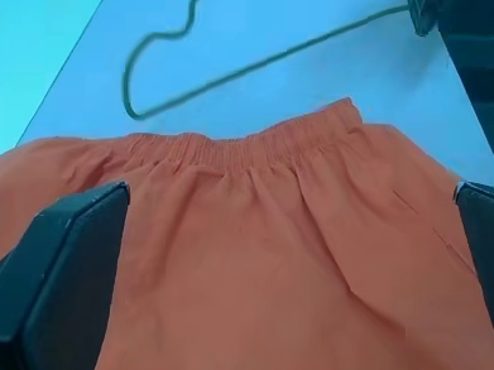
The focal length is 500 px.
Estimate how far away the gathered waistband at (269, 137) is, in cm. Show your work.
Physical span ≈ 14.9 cm
Edges: (145, 159), (361, 122)
Apparent span = √((361 - 145)² + (159 - 122)²) = 219 px
Depth = focal length × physical span / apparent span = 500 × 14.9 / 219 = 34.0 cm
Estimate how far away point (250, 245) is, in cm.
29.7
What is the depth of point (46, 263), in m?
0.068
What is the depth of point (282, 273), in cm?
28.1
